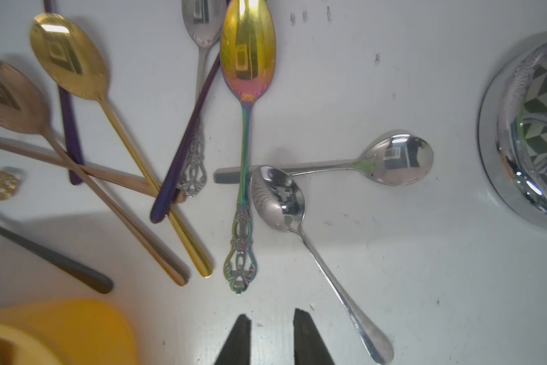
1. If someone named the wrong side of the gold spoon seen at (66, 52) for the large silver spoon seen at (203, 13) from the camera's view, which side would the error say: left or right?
left
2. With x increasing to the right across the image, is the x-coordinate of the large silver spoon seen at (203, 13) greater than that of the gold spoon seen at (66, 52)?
yes
